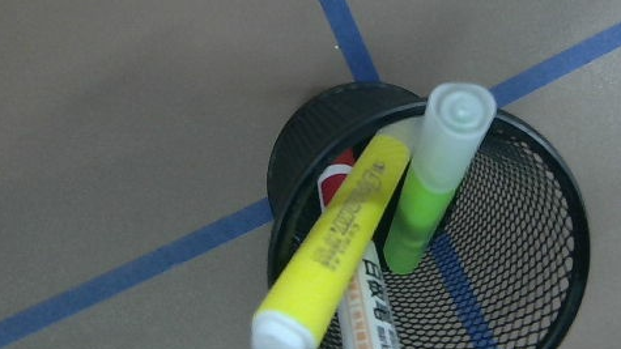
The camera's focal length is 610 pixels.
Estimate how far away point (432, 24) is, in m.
0.255
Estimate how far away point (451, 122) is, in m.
0.144
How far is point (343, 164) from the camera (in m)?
0.198
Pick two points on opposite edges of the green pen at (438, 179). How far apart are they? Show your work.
True size ≈ 1.4 cm
Endpoints: (409, 165), (456, 188)
Size in pixels = √((456 − 409)² + (188 − 165)²) = 52 px
